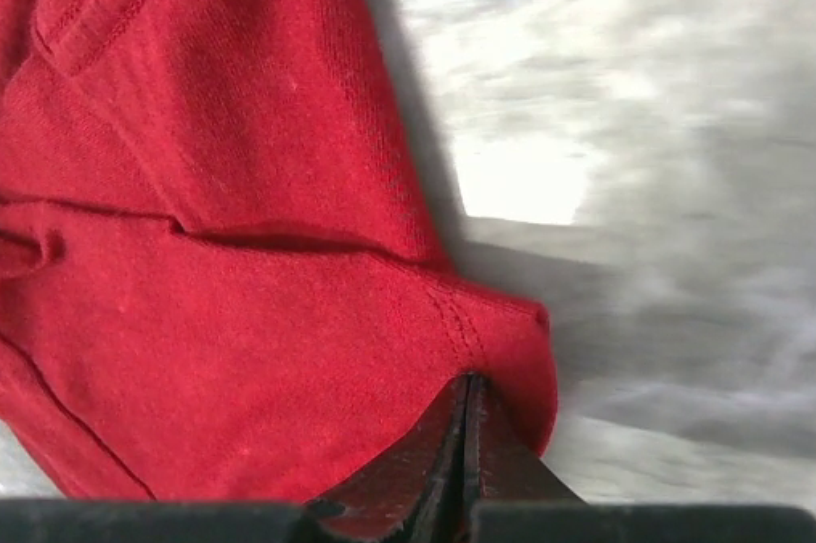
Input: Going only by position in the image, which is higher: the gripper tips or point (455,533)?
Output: In the image, the gripper tips appear higher than point (455,533).
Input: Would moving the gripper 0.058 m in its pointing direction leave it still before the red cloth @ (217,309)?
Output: nope
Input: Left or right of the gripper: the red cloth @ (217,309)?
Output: For the red cloth @ (217,309), it's left.
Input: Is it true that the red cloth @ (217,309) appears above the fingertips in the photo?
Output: Yep.
